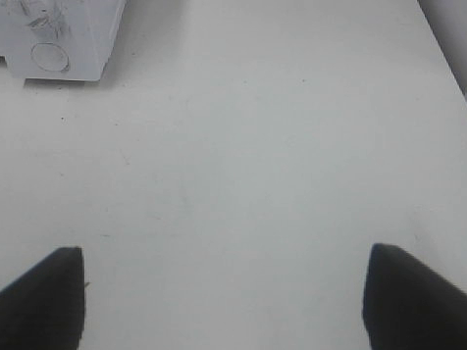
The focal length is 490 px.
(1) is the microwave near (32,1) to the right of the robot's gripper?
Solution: no
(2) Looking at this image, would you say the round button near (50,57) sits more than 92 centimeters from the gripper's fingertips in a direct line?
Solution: no
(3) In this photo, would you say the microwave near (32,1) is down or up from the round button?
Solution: up
